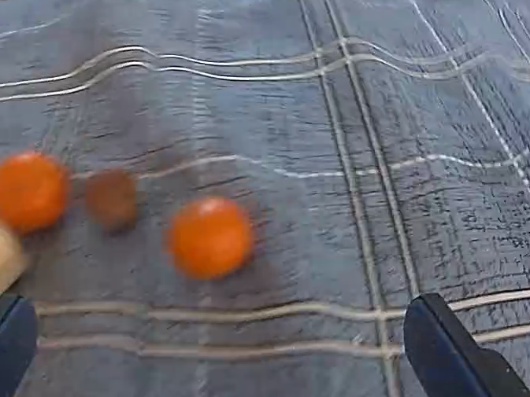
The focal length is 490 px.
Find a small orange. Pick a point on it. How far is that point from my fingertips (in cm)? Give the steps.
Where the fingertips would meet: at (221, 302), depth ≈ 12.9 cm
Small orange: at (208, 237), depth ≈ 17.0 cm
Forward = object depth − fingertip depth = 17.0 − 12.9 = 4.1 cm
Right of the fingertips ≈ -0.4 cm
Down from the fingertips ≈ -1.2 cm
Distance = √(forward² + right² + down²) = √(4.1² + (-0.4)² + (-1.2)²) = 4.3 cm
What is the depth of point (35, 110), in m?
0.27
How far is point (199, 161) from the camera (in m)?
0.21
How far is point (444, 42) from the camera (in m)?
0.27
